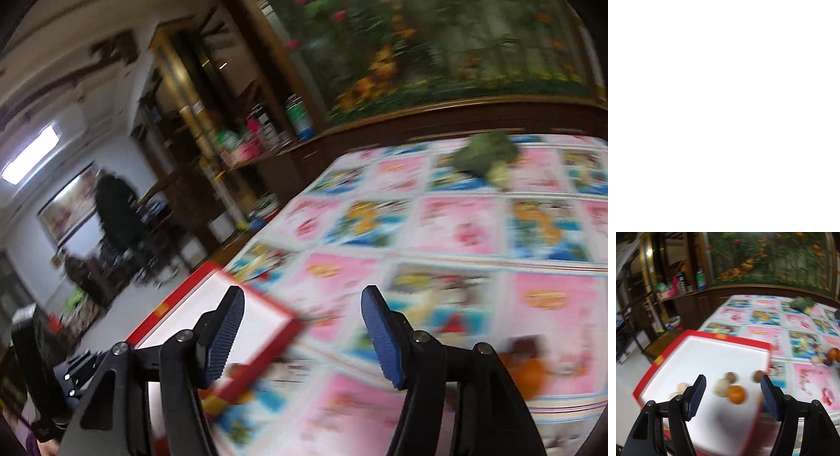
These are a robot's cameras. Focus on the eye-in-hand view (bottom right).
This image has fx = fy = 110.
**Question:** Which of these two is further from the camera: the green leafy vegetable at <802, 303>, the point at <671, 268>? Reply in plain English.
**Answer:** Between the green leafy vegetable at <802, 303> and the point at <671, 268>, the greater distance from the camera belongs to the point at <671, 268>.

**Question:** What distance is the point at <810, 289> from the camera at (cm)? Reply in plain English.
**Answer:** Relative to the camera, the point at <810, 289> sits at a depth of 91.6 cm.

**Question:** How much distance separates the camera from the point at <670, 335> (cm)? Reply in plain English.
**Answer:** The z-distance from the camera to the point at <670, 335> is 95.3 cm.

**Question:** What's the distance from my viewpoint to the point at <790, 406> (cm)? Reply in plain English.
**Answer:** Looking through the camera, the point at <790, 406> is about 5.7 cm away.

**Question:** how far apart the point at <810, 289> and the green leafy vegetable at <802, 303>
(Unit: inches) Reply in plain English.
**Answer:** From the point at <810, 289> to the green leafy vegetable at <802, 303> it is 39.3 in.

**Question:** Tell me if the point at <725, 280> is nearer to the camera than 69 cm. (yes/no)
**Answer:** No.

